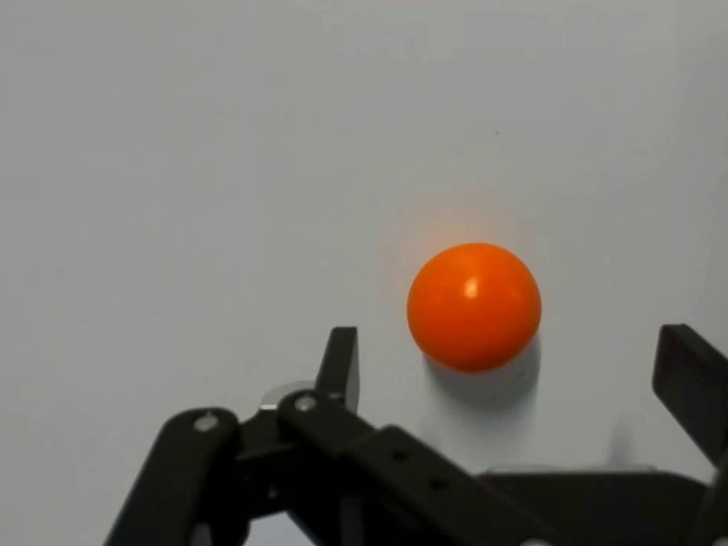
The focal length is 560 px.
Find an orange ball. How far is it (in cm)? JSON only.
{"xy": [475, 298], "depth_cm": 19.6}
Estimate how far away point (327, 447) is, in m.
0.098
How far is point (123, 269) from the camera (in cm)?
24.0
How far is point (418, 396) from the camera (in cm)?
26.6
